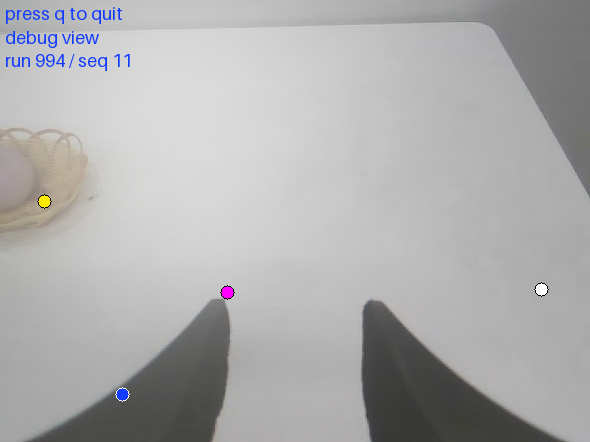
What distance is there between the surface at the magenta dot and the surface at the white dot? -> Roughly 25.5 centimeters
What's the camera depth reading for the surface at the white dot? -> Roughly 38.7 centimeters
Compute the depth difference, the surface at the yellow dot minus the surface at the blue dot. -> Roughly 35.7 centimeters
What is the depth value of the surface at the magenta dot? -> Roughly 38.7 centimeters
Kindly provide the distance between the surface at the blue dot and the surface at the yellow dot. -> Roughly 41.3 centimeters
